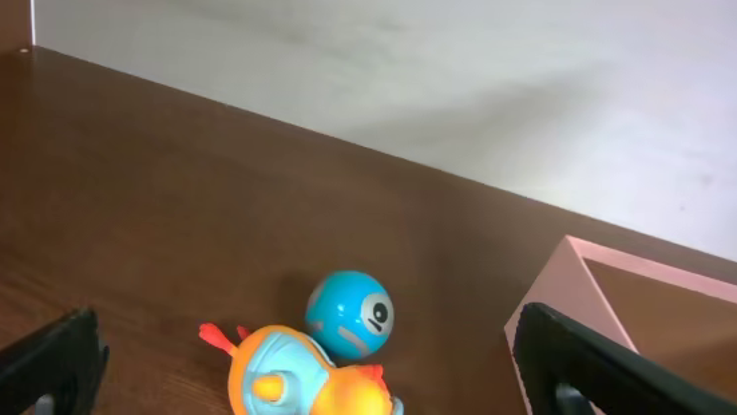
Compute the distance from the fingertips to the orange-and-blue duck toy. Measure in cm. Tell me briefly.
roughly 14.5 centimetres
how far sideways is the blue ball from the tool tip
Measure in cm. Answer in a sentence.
That's 2.2 centimetres right.
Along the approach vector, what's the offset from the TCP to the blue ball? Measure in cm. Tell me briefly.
13.7 centimetres from the fingertips.
